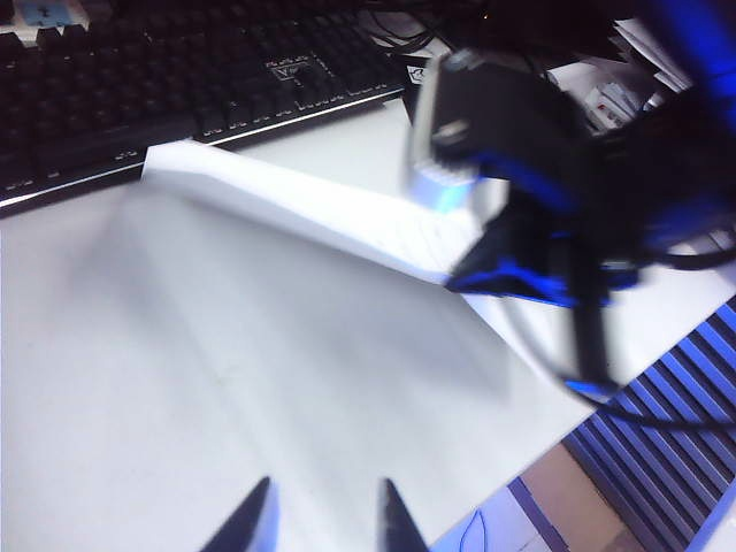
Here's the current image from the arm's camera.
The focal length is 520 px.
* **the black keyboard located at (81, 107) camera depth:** 37 cm.
